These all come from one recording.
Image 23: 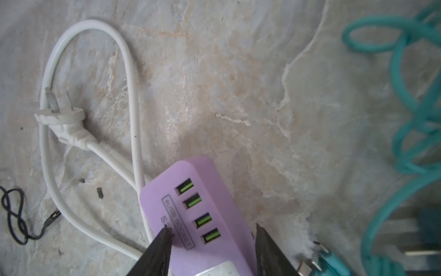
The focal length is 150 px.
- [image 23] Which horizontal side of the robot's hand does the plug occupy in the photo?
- Left
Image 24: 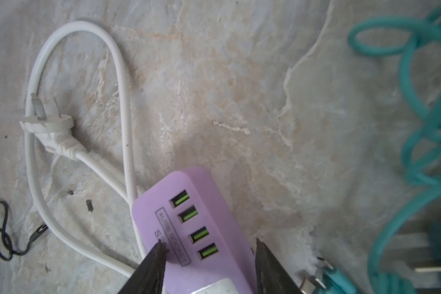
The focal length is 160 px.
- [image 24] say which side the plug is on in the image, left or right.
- Left
